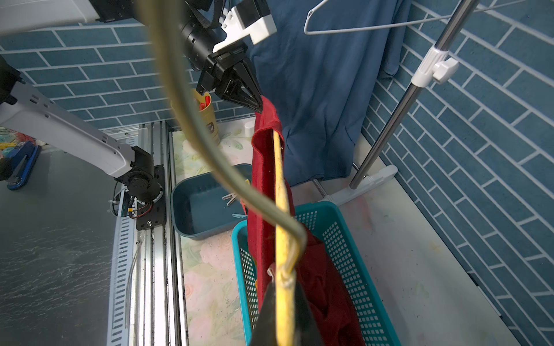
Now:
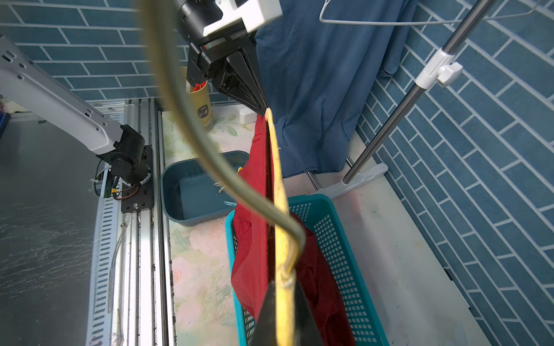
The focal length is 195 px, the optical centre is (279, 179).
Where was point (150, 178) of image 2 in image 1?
[162, 196]
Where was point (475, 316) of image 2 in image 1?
[509, 326]
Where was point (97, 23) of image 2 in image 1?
[112, 58]
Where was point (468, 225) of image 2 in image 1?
[489, 224]
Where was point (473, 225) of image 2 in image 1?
[494, 224]
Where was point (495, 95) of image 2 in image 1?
[502, 85]
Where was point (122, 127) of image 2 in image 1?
[133, 148]
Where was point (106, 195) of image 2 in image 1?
[122, 215]
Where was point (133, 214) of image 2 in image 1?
[147, 231]
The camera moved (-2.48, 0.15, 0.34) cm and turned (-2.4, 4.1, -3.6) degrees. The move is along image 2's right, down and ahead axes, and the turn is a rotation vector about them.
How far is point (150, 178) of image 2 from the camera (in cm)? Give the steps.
Match in image 1: (162, 196)
Lens distortion: small
With the camera's turn undone = (162, 196) rotated by (2.4, -4.1, 3.6) degrees = (142, 180)
Parallax in x = 142 - 150 = -8 px, too small to triangulate
Depth: about 54.2 cm
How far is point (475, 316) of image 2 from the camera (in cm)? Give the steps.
Match in image 1: (509, 326)
Lens distortion: small, but non-square pixels can throw off triangulation
Depth: about 51.9 cm
